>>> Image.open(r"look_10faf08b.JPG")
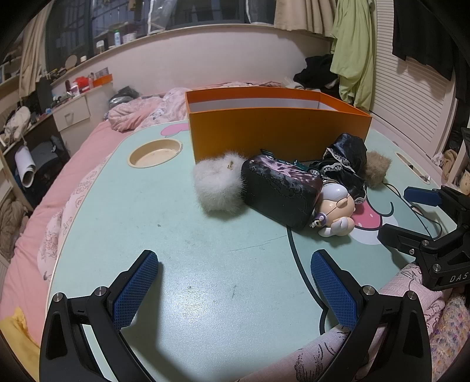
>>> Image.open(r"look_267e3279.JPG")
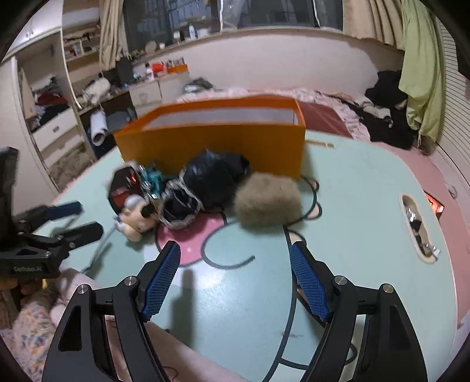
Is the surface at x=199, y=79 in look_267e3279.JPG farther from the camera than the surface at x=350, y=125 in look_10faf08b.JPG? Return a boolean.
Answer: True
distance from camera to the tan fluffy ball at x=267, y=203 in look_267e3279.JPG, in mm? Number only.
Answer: 144
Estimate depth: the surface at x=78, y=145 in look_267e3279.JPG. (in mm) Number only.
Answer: 1039
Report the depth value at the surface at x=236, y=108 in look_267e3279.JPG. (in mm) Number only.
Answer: 278
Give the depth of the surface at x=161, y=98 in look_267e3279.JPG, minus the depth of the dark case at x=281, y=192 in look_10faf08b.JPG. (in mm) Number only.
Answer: 1053
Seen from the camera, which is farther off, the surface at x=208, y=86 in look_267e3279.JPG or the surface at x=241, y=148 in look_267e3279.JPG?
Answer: surface at x=208, y=86 in look_267e3279.JPG
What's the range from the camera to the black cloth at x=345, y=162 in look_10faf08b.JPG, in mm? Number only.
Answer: 151
